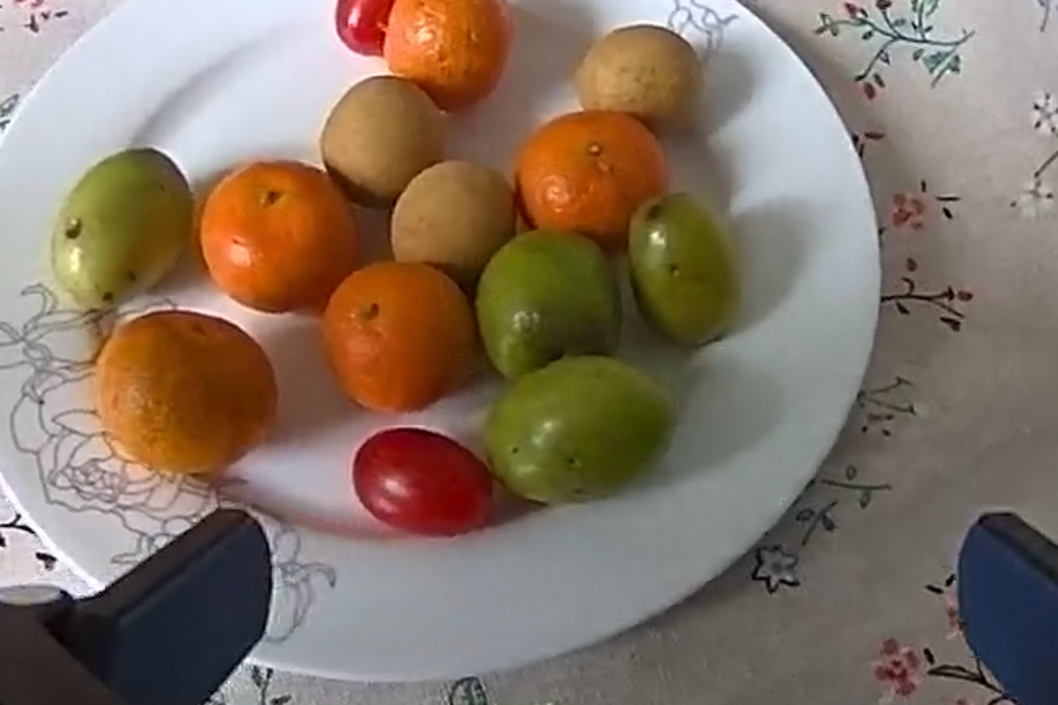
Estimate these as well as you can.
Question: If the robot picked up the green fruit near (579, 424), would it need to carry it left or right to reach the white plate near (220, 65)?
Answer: left

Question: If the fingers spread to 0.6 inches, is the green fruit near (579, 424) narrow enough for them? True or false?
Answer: false

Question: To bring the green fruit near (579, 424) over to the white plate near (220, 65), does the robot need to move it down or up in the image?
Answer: up

